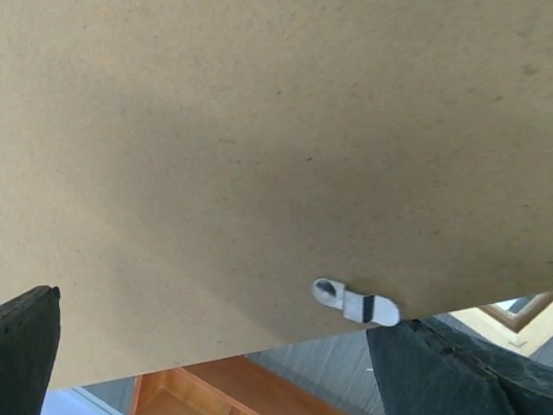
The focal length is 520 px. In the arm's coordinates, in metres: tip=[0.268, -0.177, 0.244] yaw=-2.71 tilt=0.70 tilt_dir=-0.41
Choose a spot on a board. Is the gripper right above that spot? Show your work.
Board: at (225, 120)
Going straight down, the gripper lands at: (220, 286)
Offset right in the picture ≈ 0.006 m
Offset up in the picture ≈ 0.050 m
Picture right, in the arm's axes = (cos(yaw), sin(yaw)) = (cos(-2.71), sin(-2.71)) = (-0.908, -0.418)
Picture up, in the arm's axes = (-sin(yaw), cos(yaw)) = (0.418, -0.908)
Move = offset right · picture right + offset up · picture up = 0.006 · (-0.908, -0.418) + 0.050 · (0.418, -0.908) = (0.015, -0.048) m
Goal = tip + move = (0.268, -0.177) + (0.015, -0.048) = (0.283, -0.225) m
Length of the move = √(0.015² + (-0.048)²) = 0.050 m
Lined up (within 0.02 m)? 0.050 ≥ 0.02, so no
